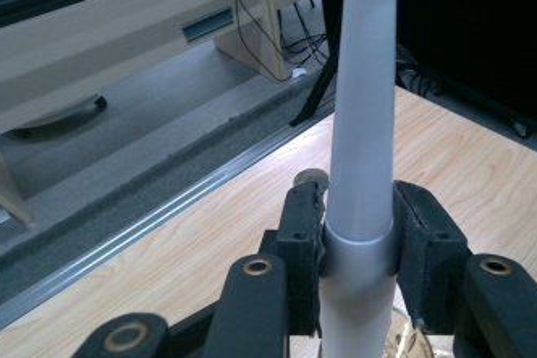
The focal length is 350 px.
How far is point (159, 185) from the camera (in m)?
1.339
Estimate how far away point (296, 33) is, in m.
1.990
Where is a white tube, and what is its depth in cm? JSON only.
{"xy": [356, 287], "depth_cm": 9.5}
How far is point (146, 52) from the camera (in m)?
1.224
